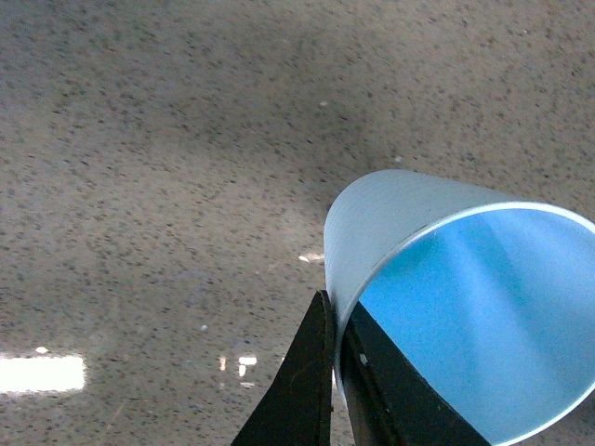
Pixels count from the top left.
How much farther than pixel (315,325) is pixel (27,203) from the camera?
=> approximately 11.0 cm
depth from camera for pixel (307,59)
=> approximately 20.0 cm
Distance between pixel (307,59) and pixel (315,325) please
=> approximately 16.3 cm
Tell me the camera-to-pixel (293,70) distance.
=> approximately 20.0 cm
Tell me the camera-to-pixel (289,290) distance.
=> approximately 21.4 cm
